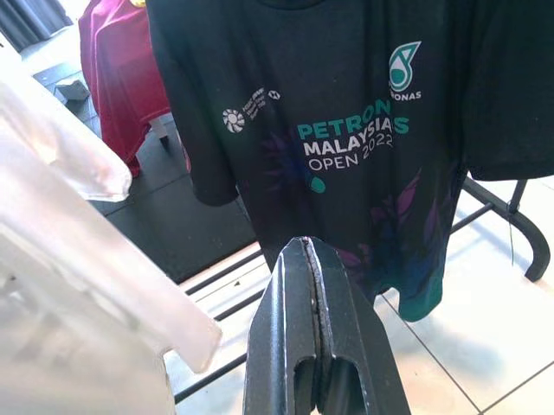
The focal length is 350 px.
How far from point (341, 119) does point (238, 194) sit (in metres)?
0.205

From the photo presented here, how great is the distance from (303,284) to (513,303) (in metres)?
0.865

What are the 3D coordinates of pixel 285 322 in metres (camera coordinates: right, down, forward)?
(0.002, 0.024, 0.071)

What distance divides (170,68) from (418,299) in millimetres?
555

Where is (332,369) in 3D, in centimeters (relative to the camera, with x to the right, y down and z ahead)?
(1.1, 3.2, 6.6)

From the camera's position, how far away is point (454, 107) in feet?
1.290

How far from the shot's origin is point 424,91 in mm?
369

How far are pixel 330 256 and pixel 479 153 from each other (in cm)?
37.3

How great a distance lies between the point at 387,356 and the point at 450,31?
1.139 ft

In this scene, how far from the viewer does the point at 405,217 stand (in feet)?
1.687

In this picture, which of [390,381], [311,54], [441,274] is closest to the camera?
[390,381]

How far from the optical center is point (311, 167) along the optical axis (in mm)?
471

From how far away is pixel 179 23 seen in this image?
358 millimetres

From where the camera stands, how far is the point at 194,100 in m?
0.420

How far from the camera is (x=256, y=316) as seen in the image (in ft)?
0.259

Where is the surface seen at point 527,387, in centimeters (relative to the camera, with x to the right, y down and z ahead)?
(48.0, 35.1, 65.3)

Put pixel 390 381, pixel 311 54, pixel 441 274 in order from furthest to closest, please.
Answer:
1. pixel 441 274
2. pixel 311 54
3. pixel 390 381

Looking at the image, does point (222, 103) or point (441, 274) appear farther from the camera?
point (441, 274)

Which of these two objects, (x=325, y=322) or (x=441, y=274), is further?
(x=441, y=274)

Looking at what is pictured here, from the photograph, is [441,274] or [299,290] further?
[441,274]

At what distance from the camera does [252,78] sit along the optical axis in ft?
1.298

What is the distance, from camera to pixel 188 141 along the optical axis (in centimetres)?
45.6

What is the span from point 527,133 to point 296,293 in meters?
0.363
